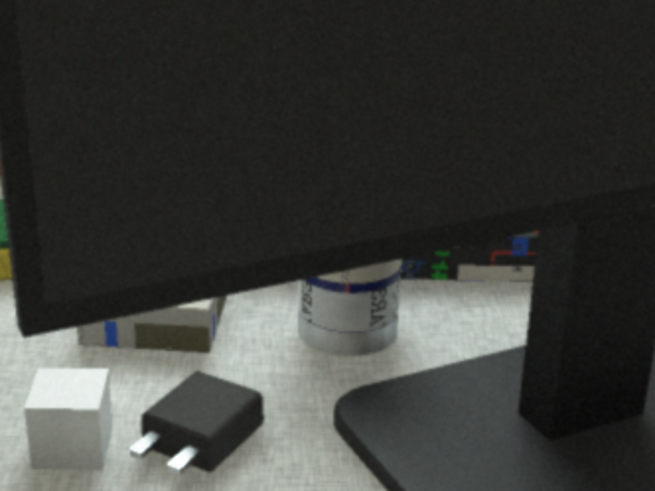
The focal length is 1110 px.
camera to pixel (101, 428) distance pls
50.7 cm

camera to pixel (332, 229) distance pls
41.2 cm

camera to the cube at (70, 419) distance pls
50.0 cm

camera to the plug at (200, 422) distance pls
51.4 cm

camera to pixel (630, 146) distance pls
46.3 cm

